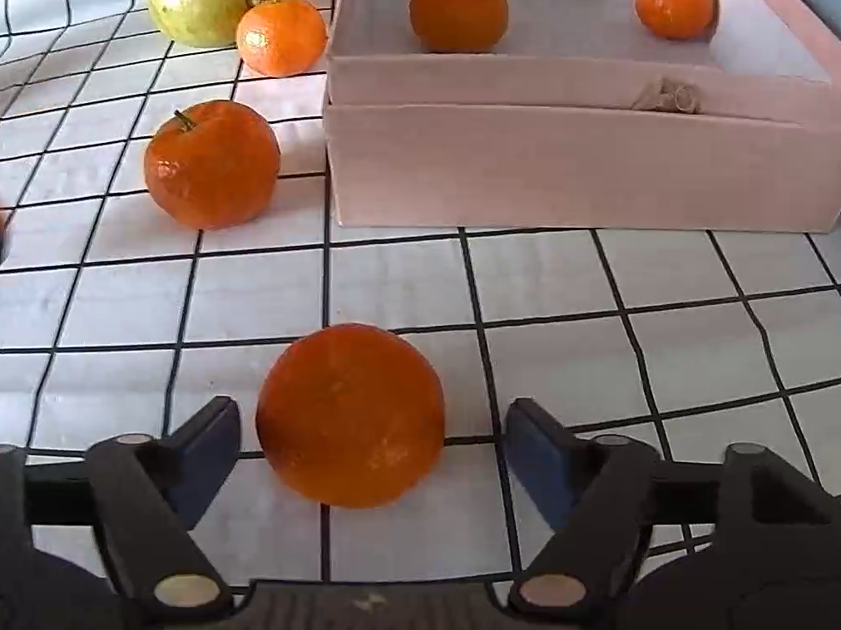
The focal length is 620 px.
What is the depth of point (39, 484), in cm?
7.4
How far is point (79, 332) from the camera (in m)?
0.197
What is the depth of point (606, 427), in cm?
16.1
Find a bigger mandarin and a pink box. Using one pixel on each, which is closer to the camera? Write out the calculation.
Bigger mandarin: at (352, 416), depth ≈ 11.7 cm
Pink box: at (531, 131), depth ≈ 18.3 cm
Compare the depths: 11.7 < 18.3
Closer: bigger mandarin
